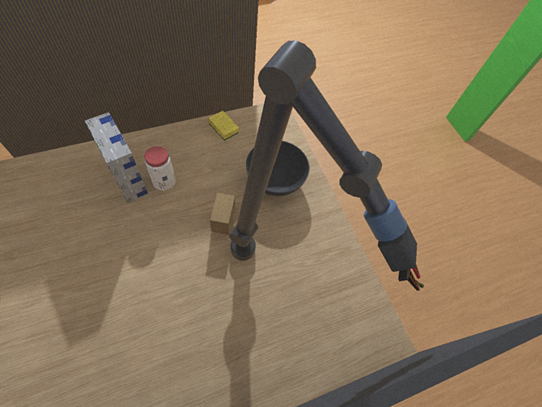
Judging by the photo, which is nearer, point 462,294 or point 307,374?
point 307,374

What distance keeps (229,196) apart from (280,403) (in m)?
0.522

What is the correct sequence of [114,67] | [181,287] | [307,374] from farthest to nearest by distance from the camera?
[114,67]
[181,287]
[307,374]

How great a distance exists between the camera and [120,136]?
2.992 feet

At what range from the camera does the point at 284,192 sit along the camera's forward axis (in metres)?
1.013

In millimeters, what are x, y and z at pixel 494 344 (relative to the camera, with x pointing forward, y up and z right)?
(490, -190, 300)

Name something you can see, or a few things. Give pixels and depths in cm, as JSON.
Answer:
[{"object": "sponge", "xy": [223, 125], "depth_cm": 117.5}, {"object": "box", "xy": [222, 214], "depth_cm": 97.1}, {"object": "jar", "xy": [160, 167], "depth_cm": 97.3}]

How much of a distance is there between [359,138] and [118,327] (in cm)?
176.0

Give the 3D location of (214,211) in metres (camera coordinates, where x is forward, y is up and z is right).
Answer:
(0.973, -0.021, -0.151)

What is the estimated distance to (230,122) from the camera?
1.184 m

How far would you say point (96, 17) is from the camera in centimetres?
115.2

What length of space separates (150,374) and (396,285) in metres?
1.295

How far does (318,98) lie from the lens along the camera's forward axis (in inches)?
18.19

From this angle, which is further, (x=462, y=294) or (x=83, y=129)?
(x=462, y=294)

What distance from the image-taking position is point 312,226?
1055 millimetres

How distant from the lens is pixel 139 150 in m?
1.134

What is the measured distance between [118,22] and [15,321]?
36.81 inches

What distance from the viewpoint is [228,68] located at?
151.2 cm
